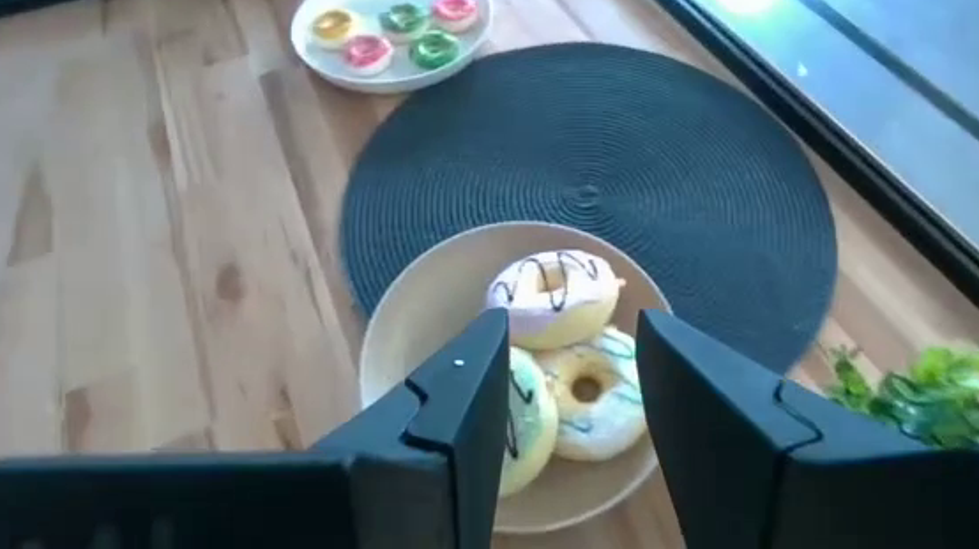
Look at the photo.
Operator: the 3d offset from hand to the white-iced donut @ x=531, y=419 in hand frame
Robot: 0.8 cm to the left, 14.1 cm down, 15.2 cm forward.
Operator: the 3d offset from hand to the green potted plant in hand frame
Robot: 15.3 cm to the right, 8.7 cm down, 9.5 cm forward.
